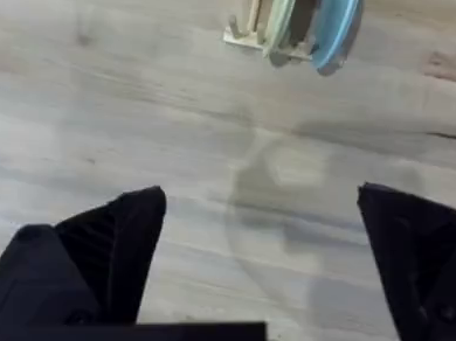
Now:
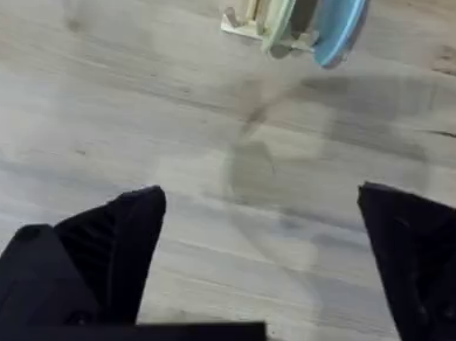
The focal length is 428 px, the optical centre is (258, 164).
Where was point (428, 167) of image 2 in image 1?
[425, 167]
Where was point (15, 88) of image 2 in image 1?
[28, 100]
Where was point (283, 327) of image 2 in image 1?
[288, 330]
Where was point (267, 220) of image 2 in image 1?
[270, 222]
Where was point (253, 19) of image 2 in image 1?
[253, 30]
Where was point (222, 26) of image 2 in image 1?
[225, 37]
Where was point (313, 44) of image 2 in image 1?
[311, 52]
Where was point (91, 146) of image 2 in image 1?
[100, 154]
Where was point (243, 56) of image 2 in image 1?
[245, 65]
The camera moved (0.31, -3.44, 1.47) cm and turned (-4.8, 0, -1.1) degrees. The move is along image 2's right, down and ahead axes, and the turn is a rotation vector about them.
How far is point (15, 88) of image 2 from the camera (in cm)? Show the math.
Match in image 1: (28, 100)
Lens distortion: small
With the camera's turn undone = (28, 100) rotated by (4.8, 0, 1.1) degrees = (26, 58)
Parallax in y = 58 - 88 = -30 px
Pixels from centre = 58 - 164 = -106 px
Depth = (focal length × move down - pixels from centre × move ahead) / parallax = (428 × (-3.44) - (-106) × 1.47) / (-30) = (-1472.32 - (-155.82)) / (-30) = -1316.5 / (-30) = 43.9 cm
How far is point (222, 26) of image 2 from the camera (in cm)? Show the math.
Match in image 1: (225, 37)
Lens distortion: small
With the camera's turn undone = (225, 37) rotated by (4.8, 0, 1.1) degrees = (227, -4)
Parallax in y = -4 - 26 = -30 px
Pixels from centre = -4 - 164 = -168 px
Depth = (focal length × move down - pixels from centre × move ahead) / parallax = (428 × (-3.44) - (-168) × 1.47) / (-30) = (-1472.32 - (-246.96)) / (-30) = -1225.36 / (-30) = 40.8 cm
